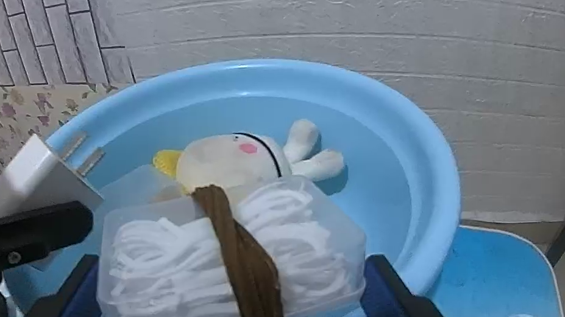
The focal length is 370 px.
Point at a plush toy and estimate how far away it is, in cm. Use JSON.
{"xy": [233, 159], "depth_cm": 23.2}
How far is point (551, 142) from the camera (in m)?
0.593
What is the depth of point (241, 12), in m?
0.655
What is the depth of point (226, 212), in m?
0.111
